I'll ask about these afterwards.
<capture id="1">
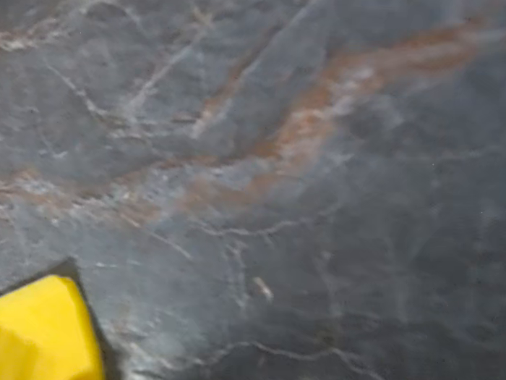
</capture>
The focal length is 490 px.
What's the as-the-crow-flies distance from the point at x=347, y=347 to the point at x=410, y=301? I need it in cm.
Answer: 1.2 centimetres
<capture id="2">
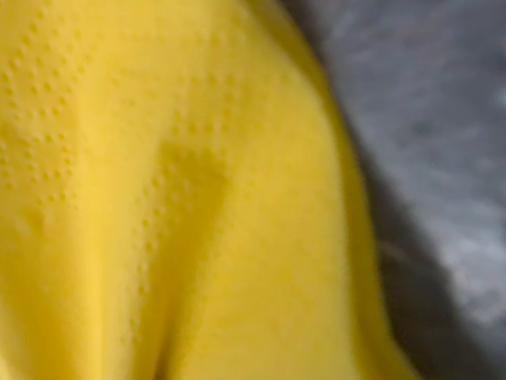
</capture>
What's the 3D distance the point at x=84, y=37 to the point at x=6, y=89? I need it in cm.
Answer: 1.3 centimetres
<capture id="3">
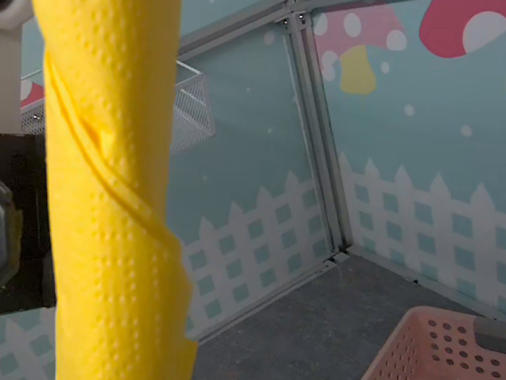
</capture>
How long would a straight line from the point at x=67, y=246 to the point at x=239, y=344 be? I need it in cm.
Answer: 73.7 centimetres
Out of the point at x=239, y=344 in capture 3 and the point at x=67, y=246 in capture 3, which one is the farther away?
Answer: the point at x=239, y=344 in capture 3
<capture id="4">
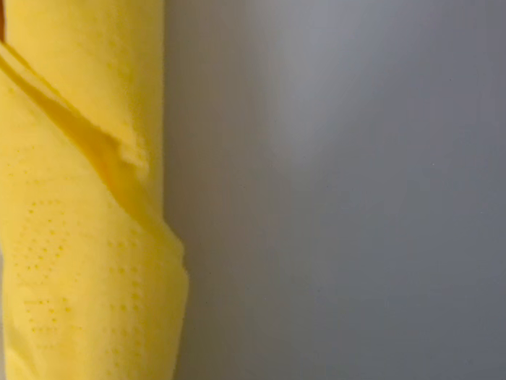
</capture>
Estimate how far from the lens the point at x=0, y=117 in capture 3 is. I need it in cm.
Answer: 18.8 centimetres
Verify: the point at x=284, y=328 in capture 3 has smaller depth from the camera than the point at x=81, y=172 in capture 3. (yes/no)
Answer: no
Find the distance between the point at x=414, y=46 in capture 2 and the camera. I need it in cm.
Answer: 4.3 centimetres
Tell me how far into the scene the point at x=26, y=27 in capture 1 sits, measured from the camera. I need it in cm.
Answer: 9.1 centimetres
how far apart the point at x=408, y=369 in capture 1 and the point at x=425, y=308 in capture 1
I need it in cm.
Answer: 1.0 centimetres
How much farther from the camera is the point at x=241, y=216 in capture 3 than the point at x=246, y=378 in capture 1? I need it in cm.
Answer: 79.5 centimetres
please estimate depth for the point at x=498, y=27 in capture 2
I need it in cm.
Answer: 4.0 centimetres
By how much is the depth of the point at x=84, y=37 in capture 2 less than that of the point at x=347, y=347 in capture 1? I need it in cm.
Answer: 3.5 centimetres
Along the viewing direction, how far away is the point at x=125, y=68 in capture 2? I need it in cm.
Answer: 5.2 centimetres
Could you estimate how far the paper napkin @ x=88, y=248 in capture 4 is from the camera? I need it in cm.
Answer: 7.2 centimetres
